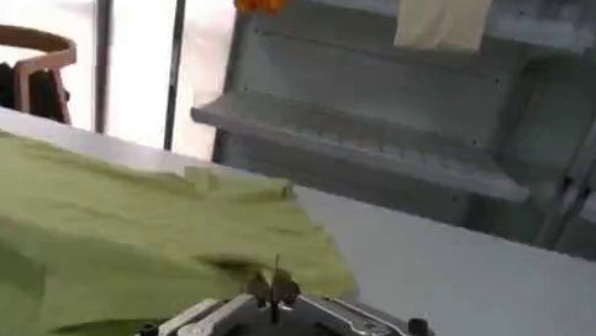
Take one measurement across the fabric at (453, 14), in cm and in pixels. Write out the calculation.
True size: about 19.3 cm
Edge pixels: (398, 9), (487, 17)
Apparent size = sqrt((487 - 398)^2 + (17 - 9)^2) = 89 px
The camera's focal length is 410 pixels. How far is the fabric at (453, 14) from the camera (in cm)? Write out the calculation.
Distance = focal length * true size / apparent size = 410 * 19.3 / 89 = 88.9 cm
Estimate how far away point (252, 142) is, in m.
1.501
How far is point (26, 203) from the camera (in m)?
0.411
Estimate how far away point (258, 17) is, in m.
1.370
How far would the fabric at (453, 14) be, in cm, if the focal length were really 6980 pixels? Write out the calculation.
Distance = focal length * true size / apparent size = 6980 * 19.3 / 89 = 1513.6 cm
